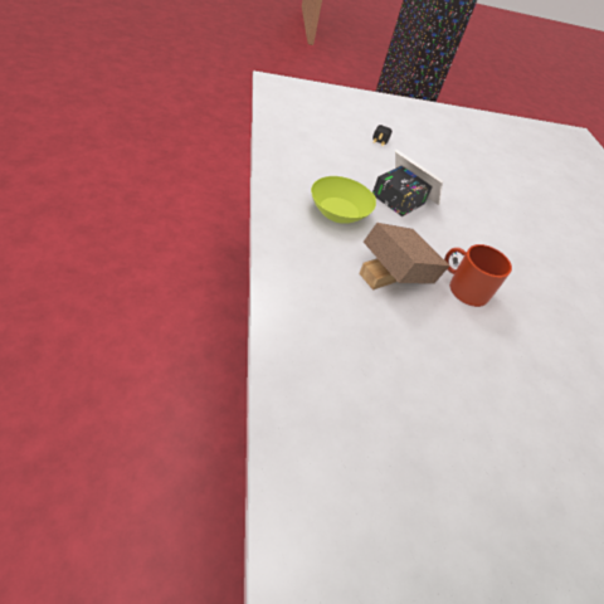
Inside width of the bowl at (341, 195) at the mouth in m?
approximately 0.134 m
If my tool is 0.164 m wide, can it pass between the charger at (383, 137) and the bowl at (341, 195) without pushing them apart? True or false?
true
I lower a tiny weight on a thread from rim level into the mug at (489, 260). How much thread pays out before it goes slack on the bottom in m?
approximately 0.078 m
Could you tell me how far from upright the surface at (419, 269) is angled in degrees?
approximately 2°
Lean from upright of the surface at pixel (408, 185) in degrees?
approximately 90°
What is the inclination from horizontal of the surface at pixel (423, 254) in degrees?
approximately 22°
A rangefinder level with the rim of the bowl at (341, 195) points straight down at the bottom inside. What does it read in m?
approximately 0.036 m
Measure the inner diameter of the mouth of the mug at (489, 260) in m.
approximately 0.077 m
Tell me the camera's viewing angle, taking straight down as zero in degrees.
approximately 43°
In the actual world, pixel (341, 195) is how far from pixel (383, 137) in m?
approximately 0.287 m
